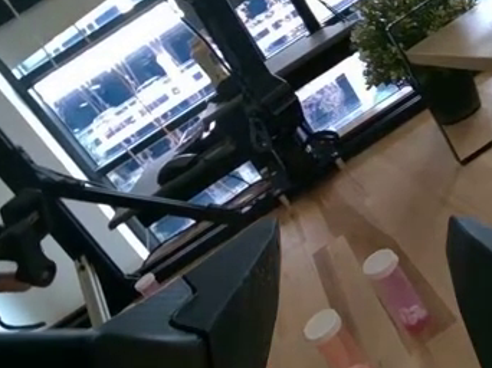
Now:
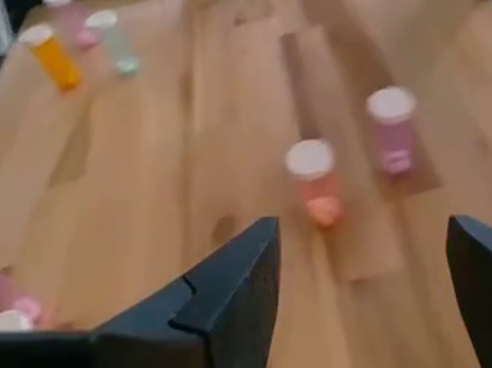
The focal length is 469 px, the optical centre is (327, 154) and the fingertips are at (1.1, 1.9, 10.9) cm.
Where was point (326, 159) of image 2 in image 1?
[335, 320]
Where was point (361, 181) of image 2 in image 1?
[388, 341]
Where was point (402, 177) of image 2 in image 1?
[422, 326]
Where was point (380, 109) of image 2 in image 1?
[372, 269]
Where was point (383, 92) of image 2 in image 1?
[373, 256]
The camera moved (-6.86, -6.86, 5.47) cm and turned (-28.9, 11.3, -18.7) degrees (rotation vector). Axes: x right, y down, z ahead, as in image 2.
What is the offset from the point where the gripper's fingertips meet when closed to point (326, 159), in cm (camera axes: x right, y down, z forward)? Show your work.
In image 1: (335, 320)
Lens distortion: small
Without the rotation = (335, 320) rotated by (28.9, -11.3, 18.7) degrees = (229, 59)
Shift in y = 59 - 159 = -100 px
Pixels from centre = 59 - 154 = -95 px
Depth = (focal length * move down - pixels from centre * move ahead) / shift = (469 * (-6.86) - (-95) * 5.47) / (-100) = (-3217.34 - (-519.65)) / (-100) = -2697.69 / (-100) = 27.0 cm
Right of the camera = (x - centre x) * depth / focal length = (326 - 327) * 27.0 / 469 = -0.1 cm
Down from the camera = (y - centre y) * depth / focal length = (159 - 154) * 27.0 / 469 = 0.3 cm
Offset = (right, down, depth) - fingertips = (-0.1, 0.3, 27.0) - (1.1, 1.9, 10.9) = (-1.2, -1.6, 16.1) cm
Between the fingers? no
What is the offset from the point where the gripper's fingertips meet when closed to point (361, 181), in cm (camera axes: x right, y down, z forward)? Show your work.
In image 1: (388, 341)
Lens distortion: small
Without the rotation = (388, 341) rotated by (28.9, -11.3, 18.7) degrees = (272, 93)
Shift in x = 272 - 361 = -89 px
Pixels from centre = 272 - 327 = -55 px
Depth = (focal length * move right - pixels from centre * move ahead) / shift = (469 * (-6.86) - (-55) * 5.47) / (-89) = (-3217.34 - (-300.85)) / (-89) = -2916.49 / (-89) = 32.8 cm
Right of the camera = (x - centre x) * depth / focal length = (361 - 327) * 32.8 / 469 = 2.4 cm
Down from the camera = (y - centre y) * depth / focal length = (181 - 154) * 32.8 / 469 = 1.9 cm
Offset = (right, down, depth) - fingertips = (2.4, 1.9, 32.8) - (1.1, 1.9, 10.9) = (1.3, 0.0, 21.9) cm
Between the fingers? no
